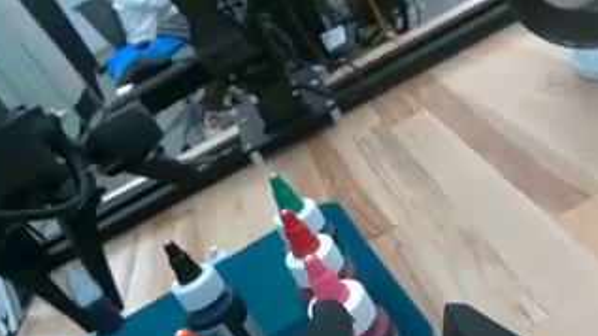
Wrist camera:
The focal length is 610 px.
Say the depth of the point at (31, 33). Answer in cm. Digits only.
471.3
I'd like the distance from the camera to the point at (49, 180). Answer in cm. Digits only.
34.6
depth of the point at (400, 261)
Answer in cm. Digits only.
43.7
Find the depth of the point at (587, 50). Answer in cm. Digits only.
53.7
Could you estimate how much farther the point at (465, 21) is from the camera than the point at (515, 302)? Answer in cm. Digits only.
42.5
